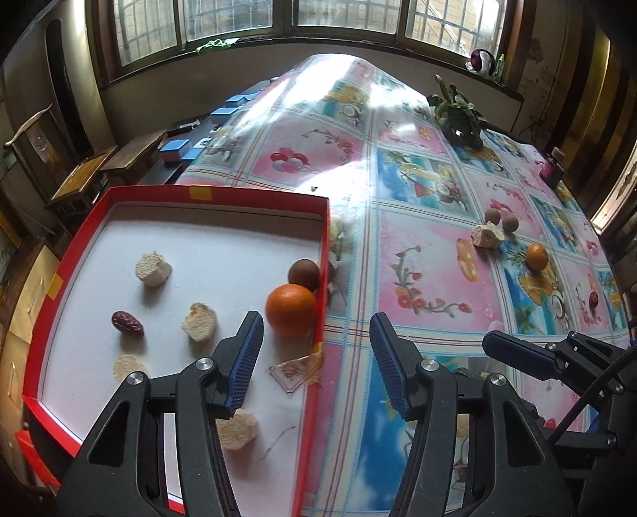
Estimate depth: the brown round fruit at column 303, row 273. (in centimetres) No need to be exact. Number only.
17
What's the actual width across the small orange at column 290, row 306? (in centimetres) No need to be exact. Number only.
3
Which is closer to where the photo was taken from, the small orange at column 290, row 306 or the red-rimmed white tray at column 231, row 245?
small orange
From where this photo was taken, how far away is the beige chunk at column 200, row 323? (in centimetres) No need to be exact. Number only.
15
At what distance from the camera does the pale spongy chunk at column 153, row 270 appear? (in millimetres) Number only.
160
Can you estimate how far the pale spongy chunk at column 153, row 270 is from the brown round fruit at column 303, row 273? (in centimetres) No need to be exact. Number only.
12
